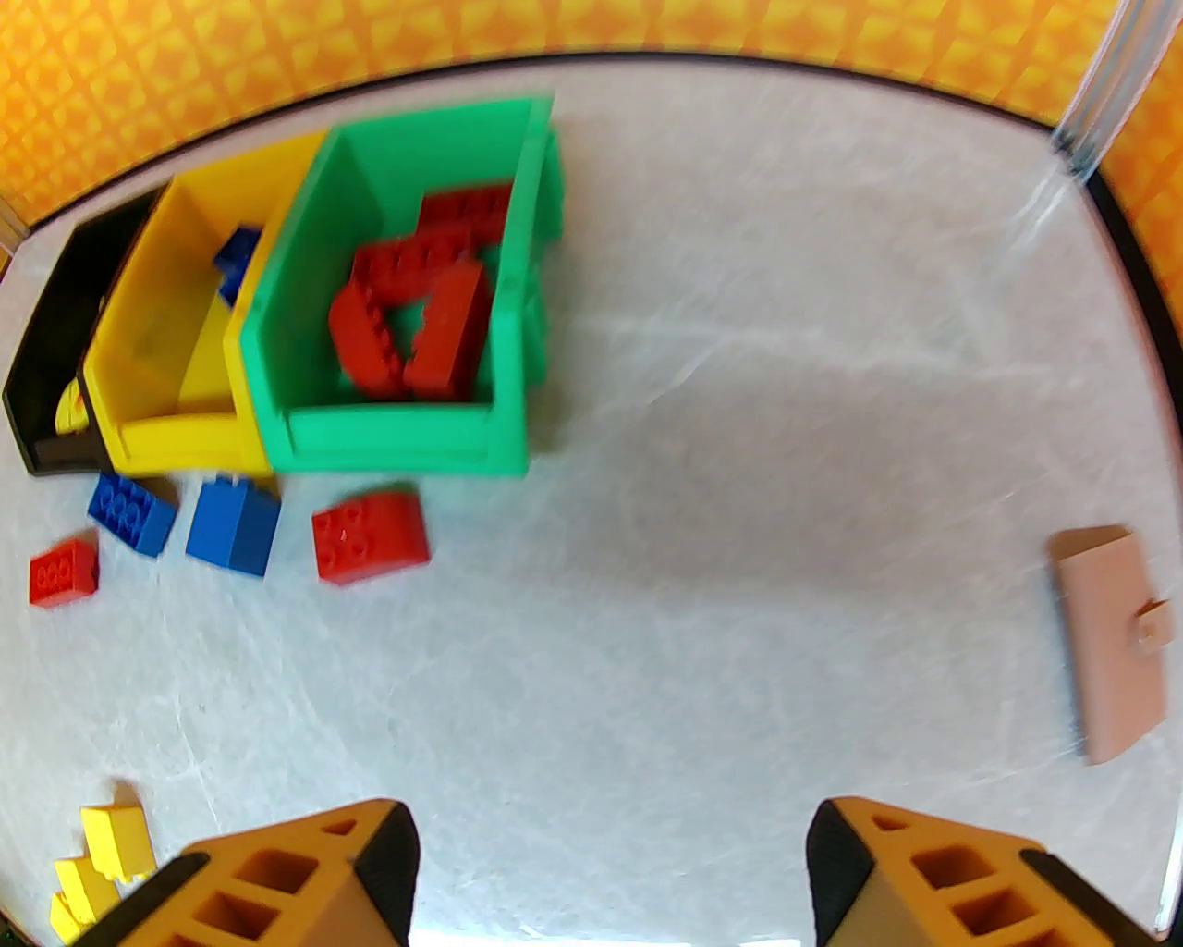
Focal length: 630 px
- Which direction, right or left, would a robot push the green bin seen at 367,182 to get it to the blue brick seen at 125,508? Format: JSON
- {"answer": "left"}
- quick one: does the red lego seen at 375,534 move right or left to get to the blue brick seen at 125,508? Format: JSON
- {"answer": "left"}
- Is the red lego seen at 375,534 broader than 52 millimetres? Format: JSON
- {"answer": false}
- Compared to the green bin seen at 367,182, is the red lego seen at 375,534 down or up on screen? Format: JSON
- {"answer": "down"}
